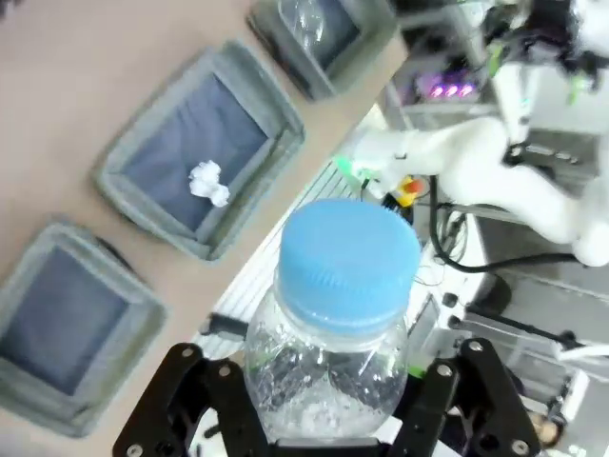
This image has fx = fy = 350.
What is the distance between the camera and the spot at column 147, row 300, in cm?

In camera coordinates, the spot at column 147, row 300 has a depth of 48.5 cm.

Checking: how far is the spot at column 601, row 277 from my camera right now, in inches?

The spot at column 601, row 277 appears at a camera distance of 82.5 in.

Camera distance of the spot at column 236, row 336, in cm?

Along the camera's viewing axis, the spot at column 236, row 336 is 75.6 cm out.

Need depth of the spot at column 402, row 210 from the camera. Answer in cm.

The spot at column 402, row 210 sits 111.1 cm from the camera.

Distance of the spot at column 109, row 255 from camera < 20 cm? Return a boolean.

False

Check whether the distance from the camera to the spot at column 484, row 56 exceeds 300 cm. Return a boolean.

False

